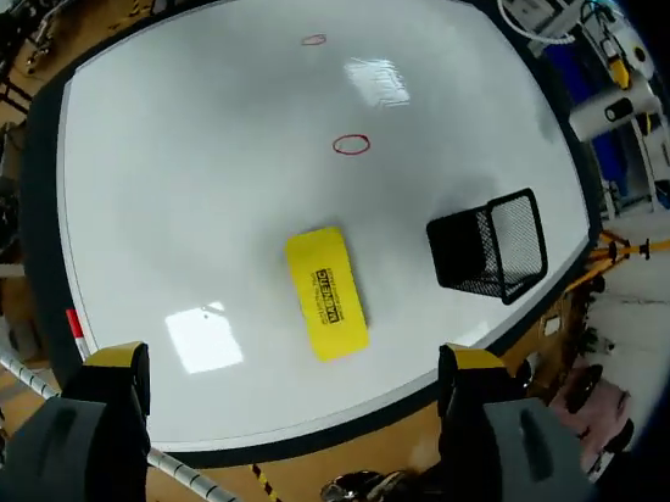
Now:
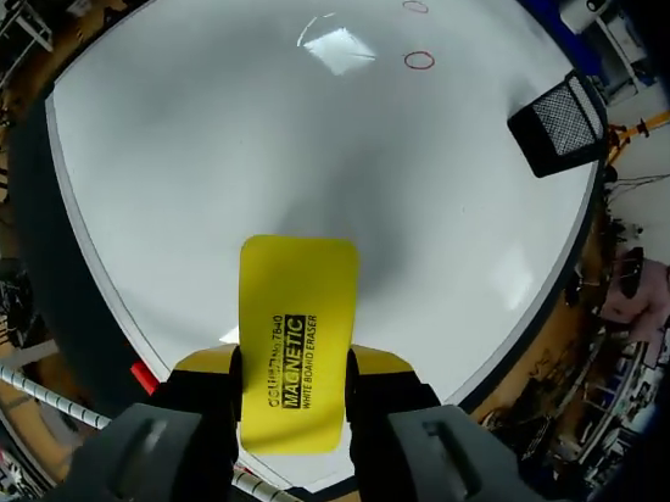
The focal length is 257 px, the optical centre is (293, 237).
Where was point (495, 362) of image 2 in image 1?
[323, 425]
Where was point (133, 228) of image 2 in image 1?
[92, 222]
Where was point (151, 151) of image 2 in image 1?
[117, 172]
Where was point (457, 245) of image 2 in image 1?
[303, 320]
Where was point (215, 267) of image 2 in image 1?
[129, 269]
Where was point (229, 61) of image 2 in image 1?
[188, 113]
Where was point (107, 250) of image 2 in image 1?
[74, 230]
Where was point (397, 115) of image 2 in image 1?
[294, 197]
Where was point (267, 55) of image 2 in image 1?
[216, 116]
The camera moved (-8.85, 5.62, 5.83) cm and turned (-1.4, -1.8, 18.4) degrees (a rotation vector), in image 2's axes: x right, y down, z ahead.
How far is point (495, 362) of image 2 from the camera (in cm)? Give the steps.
In image 1: (323, 425)
Lens distortion: too large to triangulate
Estimated depth ≈ 16.3 cm
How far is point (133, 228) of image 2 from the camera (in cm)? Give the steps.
In image 1: (92, 222)
Lens distortion: too large to triangulate
Estimated depth ≈ 17.5 cm
